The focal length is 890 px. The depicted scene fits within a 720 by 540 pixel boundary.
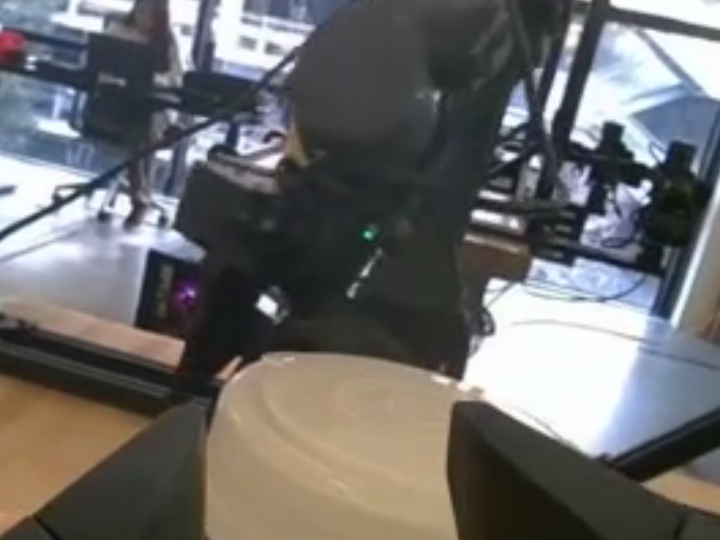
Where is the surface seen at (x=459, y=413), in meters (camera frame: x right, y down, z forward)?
(0.011, 0.017, 0.105)

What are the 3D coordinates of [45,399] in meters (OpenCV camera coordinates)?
(-0.251, 0.103, 0.675)

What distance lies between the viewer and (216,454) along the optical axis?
223 millimetres

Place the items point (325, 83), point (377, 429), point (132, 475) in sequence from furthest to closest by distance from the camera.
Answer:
point (325, 83) → point (377, 429) → point (132, 475)

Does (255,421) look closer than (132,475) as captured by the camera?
No

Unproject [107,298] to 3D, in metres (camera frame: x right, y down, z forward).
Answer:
(-0.992, 0.112, 3.370)

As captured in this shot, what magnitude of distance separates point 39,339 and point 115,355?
69 millimetres

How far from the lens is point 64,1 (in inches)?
175.24

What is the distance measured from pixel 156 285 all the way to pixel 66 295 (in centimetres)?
96.3

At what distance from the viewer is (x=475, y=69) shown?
0.470 meters

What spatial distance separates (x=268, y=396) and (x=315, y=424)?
0.017 metres

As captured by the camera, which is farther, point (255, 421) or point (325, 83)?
point (325, 83)

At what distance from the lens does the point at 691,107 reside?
14.243 feet

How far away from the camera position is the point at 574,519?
0.251 ft

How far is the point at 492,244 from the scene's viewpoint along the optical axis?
185.6cm

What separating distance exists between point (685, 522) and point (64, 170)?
4743 mm

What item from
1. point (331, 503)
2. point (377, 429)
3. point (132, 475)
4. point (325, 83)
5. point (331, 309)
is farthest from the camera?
point (331, 309)

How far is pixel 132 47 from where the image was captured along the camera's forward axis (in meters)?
3.882

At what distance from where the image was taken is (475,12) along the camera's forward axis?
47.4 centimetres

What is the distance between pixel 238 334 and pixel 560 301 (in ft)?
13.488

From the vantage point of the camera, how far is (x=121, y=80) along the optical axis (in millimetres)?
3848

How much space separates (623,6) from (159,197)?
2.365 m
